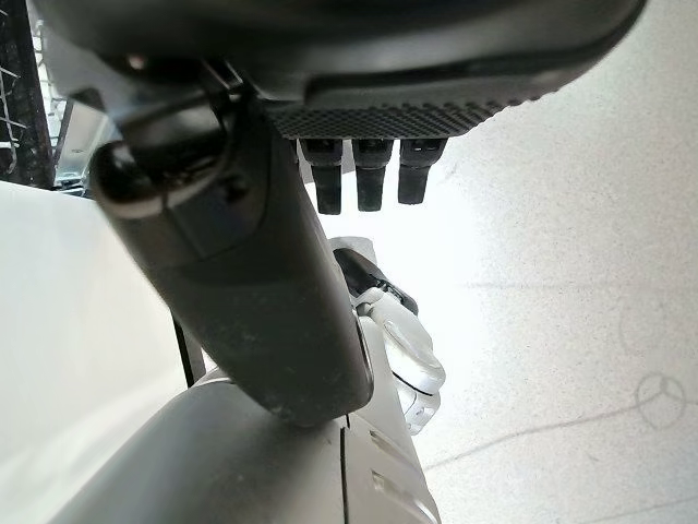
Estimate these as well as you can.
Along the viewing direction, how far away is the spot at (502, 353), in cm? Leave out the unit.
61.3
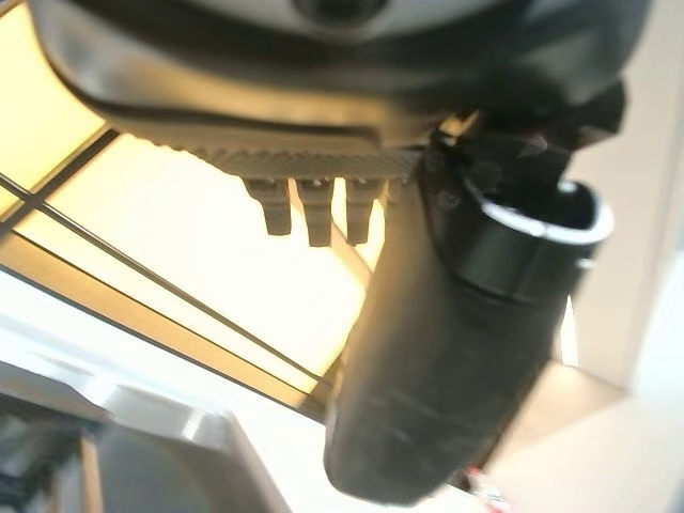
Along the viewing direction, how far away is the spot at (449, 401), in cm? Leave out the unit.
6.7
